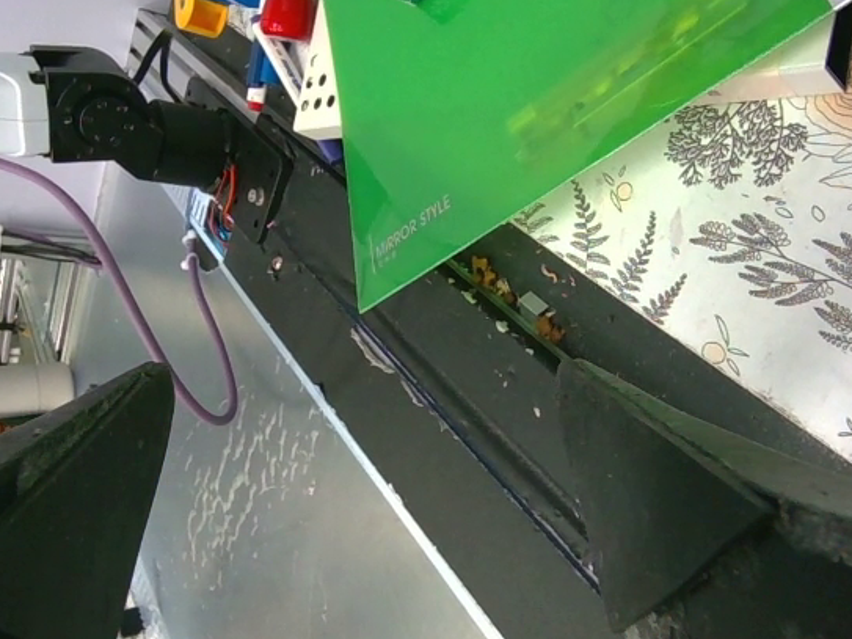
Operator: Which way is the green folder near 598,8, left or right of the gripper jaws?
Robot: Relative to the end effector, the green folder near 598,8 falls on the right.
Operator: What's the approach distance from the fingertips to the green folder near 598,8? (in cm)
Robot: Looking down the gripper's axis, the fingertips are behind the green folder near 598,8 by 17.3 centimetres.
